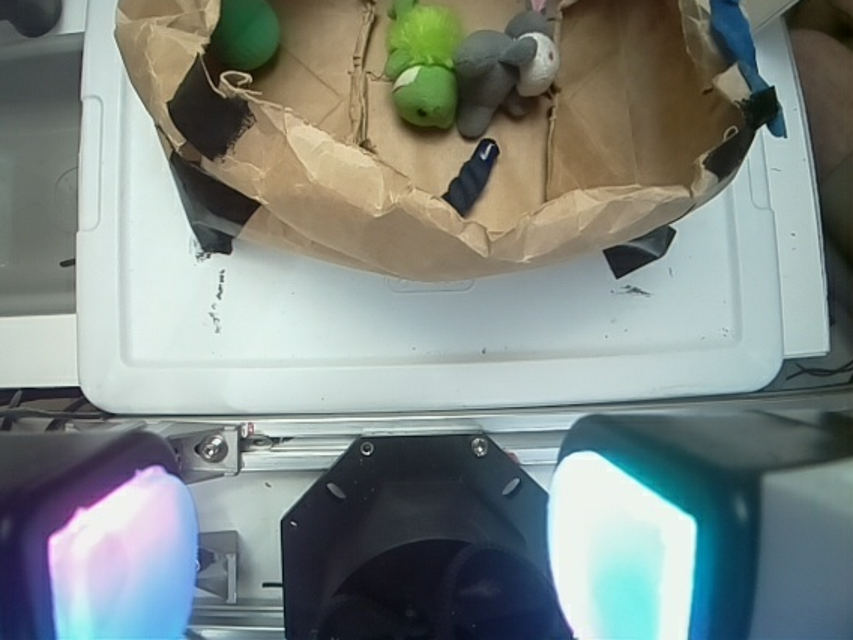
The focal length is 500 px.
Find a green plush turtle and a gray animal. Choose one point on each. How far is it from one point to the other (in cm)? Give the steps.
Green plush turtle: at (427, 32), depth ≈ 24.6 cm
Gray animal: at (503, 69), depth ≈ 24.2 cm
Difference in the image plane ≈ 4.3 cm
Depth difference = 24.6 - 24.2 = 0.4 cm
Total distance = sqrt(difference in the image plane^2 + depth difference^2) = sqrt(4.3^2 + 0.4^2) = 4.3 cm
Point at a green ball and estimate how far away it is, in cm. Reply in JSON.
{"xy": [247, 35], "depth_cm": 25.9}
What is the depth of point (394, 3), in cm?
26.3
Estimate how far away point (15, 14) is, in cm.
29.1
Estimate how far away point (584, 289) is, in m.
0.279
